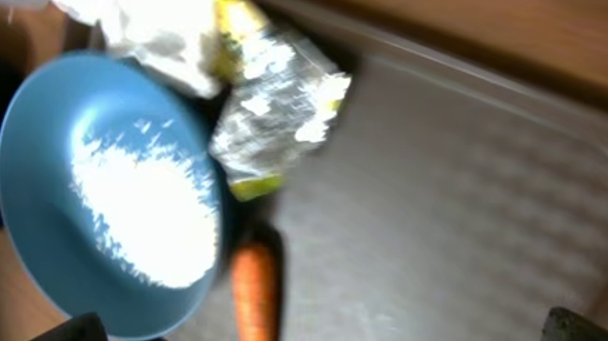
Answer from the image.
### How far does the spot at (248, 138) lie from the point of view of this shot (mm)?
approx. 281 mm

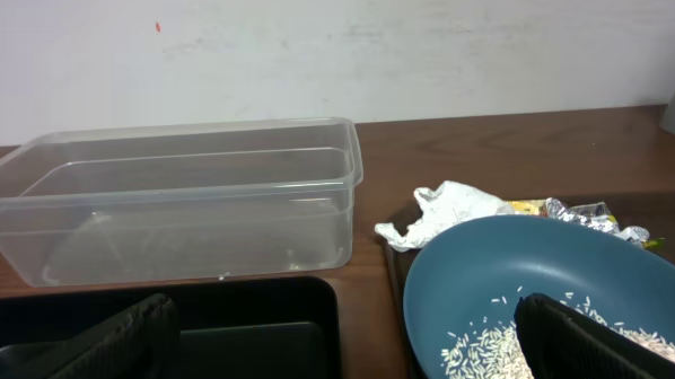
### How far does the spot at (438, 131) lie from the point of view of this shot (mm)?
approx. 579 mm

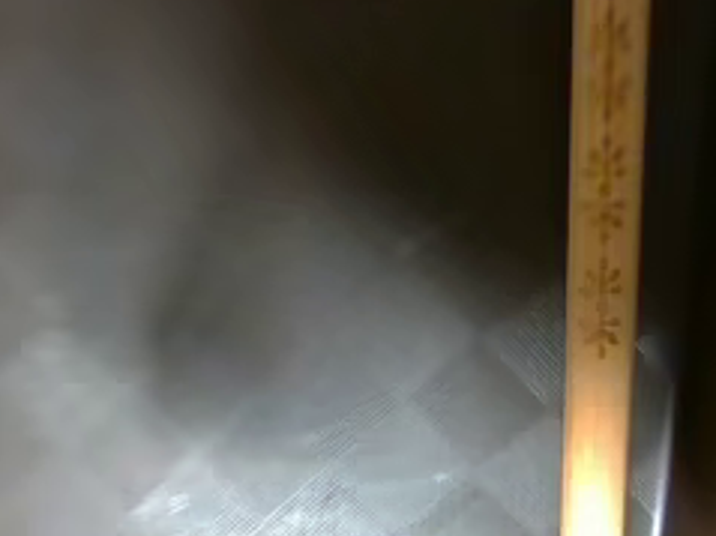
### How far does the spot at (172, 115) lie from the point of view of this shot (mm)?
approx. 117 mm

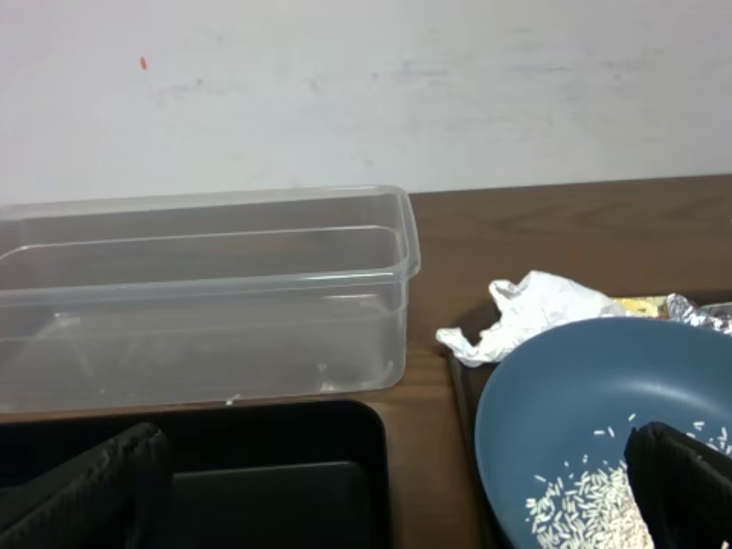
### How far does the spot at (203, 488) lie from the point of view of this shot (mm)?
approx. 277 mm

